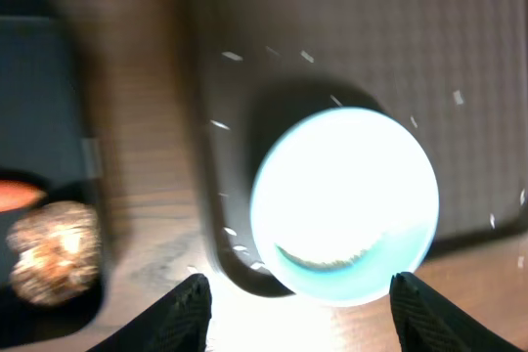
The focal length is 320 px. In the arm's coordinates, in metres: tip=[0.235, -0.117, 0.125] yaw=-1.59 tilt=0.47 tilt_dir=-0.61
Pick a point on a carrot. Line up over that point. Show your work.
Carrot: pixel (11, 195)
Spot straight below the gripper: (253, 218)
Offset right in the image ≈ -0.134 m
Offset up in the image ≈ 0.015 m
Image right, in the arm's axes = (cos(yaw), sin(yaw)) = (cos(-1.59), sin(-1.59)) = (-0.019, -1.000)
Image up, in the arm's axes = (-sin(yaw), cos(yaw)) = (1.000, -0.019)
Move = offset right × image right + offset up × image up = -0.134 × (-0.019, -1.000) + 0.015 × (1.000, -0.019) = (0.018, 0.134) m
Target = tip + move = (0.235, -0.117) + (0.018, 0.134) = (0.253, 0.017) m
Distance to move = √(0.018² + 0.134²) = 0.135 m
Lined up before the move (within 0.02 m)? 0.135 ≥ 0.02, so no
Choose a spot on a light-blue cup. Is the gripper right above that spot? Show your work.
Light-blue cup: pixel (345, 167)
Spot straight below the gripper: (253, 218)
Offset right in the image ≈ 0.063 m
Offset up in the image ≈ 0.031 m
Image right, in the arm's axes = (cos(yaw), sin(yaw)) = (cos(-1.59), sin(-1.59)) = (-0.019, -1.000)
Image up, in the arm's axes = (-sin(yaw), cos(yaw)) = (1.000, -0.019)
Move = offset right × image right + offset up × image up = 0.063 × (-0.019, -1.000) + 0.031 × (1.000, -0.019) = (0.030, -0.064) m
Target = tip + move = (0.235, -0.117) + (0.030, -0.064) = (0.265, -0.181) m
Distance to move = √(0.030² + (-0.064)²) = 0.071 m
Lined up (within 0.02 m)? 0.071 ≥ 0.02, so no
